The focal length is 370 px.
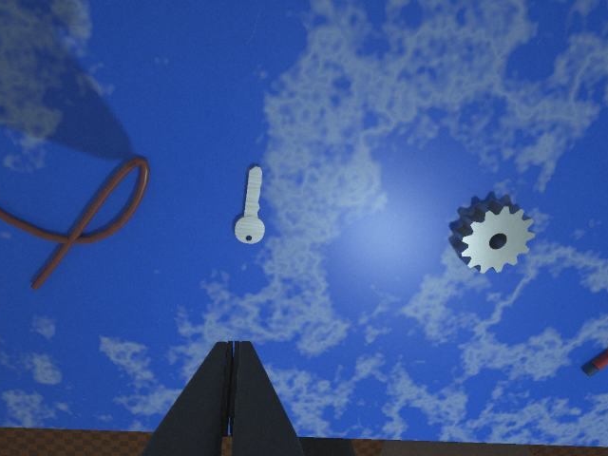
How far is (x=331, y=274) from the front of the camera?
0.253m

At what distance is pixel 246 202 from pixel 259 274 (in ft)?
0.172

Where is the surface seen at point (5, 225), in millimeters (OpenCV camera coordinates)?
(-181, -1, 209)

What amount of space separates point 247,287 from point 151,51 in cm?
15.2

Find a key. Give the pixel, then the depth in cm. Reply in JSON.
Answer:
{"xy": [252, 208], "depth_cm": 22.3}

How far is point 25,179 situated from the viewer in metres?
0.200

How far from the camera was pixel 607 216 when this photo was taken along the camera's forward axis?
262mm

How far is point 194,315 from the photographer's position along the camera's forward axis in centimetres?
25.2

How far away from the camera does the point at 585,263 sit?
10.88 inches

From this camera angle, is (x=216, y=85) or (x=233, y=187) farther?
(x=233, y=187)

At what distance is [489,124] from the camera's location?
22.6 centimetres

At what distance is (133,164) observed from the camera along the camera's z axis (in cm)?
20.1

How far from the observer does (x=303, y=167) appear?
0.220 meters

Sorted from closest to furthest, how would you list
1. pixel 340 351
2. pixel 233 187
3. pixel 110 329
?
pixel 233 187
pixel 110 329
pixel 340 351

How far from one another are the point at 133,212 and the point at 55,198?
4.6 cm

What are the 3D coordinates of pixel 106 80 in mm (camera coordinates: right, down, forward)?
(-104, -78, 186)

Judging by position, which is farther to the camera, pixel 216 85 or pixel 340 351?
pixel 340 351

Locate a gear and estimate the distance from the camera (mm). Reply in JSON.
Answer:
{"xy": [501, 243], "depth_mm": 250}

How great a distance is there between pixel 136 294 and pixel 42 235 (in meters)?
0.068
